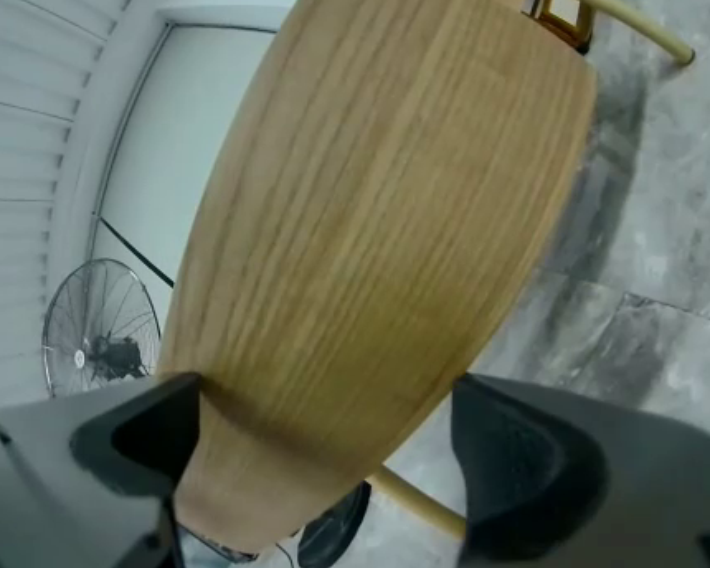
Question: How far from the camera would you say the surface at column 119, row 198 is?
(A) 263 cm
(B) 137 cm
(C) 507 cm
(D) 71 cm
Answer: B

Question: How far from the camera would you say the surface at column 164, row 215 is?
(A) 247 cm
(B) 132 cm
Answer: B

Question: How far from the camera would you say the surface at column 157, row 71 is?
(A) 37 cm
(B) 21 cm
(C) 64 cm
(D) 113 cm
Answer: D

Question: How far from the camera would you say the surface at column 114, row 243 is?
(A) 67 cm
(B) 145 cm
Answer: B

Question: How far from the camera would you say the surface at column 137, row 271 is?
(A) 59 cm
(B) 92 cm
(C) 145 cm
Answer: C

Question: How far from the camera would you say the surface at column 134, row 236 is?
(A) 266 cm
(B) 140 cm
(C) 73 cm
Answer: B

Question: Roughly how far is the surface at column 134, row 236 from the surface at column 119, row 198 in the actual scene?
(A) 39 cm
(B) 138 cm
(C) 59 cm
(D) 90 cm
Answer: A

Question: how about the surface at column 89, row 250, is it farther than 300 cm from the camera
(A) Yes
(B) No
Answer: B

